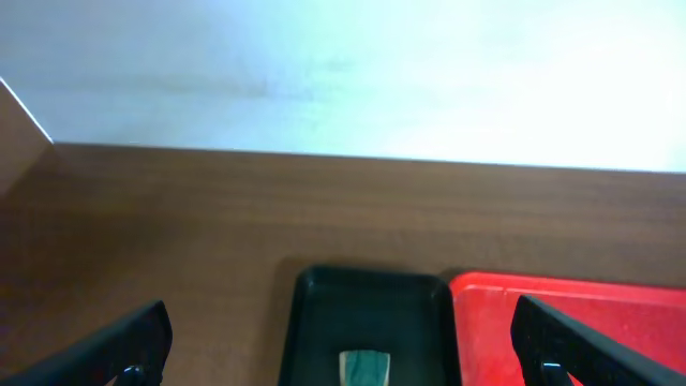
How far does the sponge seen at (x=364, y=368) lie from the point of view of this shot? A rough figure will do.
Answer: 37 cm
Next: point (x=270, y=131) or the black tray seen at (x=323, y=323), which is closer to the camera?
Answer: the black tray seen at (x=323, y=323)
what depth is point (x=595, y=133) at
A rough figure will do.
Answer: 55 cm
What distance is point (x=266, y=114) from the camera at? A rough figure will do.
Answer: 56 cm
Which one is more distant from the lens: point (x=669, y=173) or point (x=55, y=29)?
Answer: point (x=669, y=173)
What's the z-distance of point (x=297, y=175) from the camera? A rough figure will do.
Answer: 59 cm
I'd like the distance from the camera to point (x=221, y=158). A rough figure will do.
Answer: 61 cm
